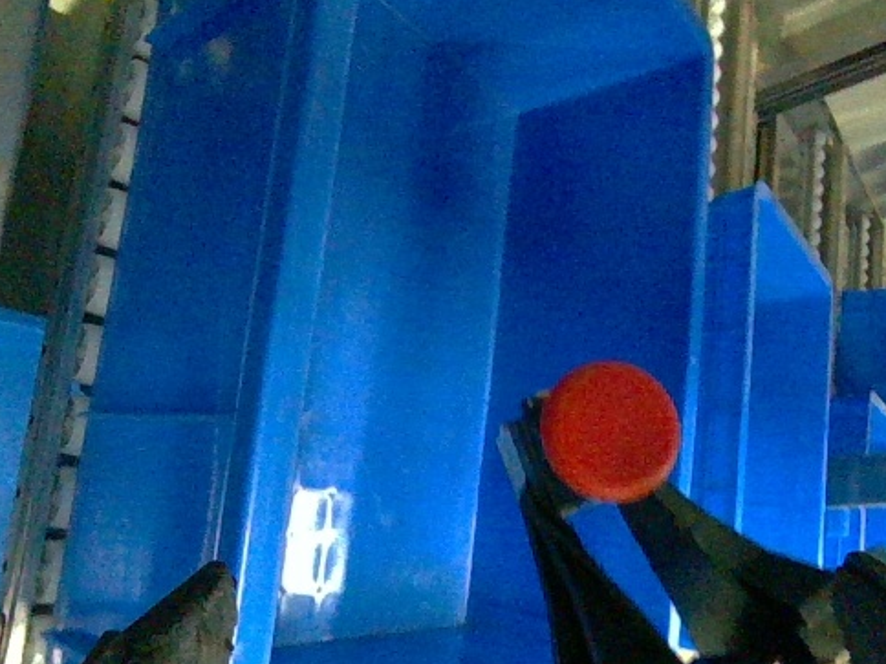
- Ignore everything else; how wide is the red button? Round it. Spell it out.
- four centimetres
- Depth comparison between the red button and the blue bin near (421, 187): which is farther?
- the blue bin
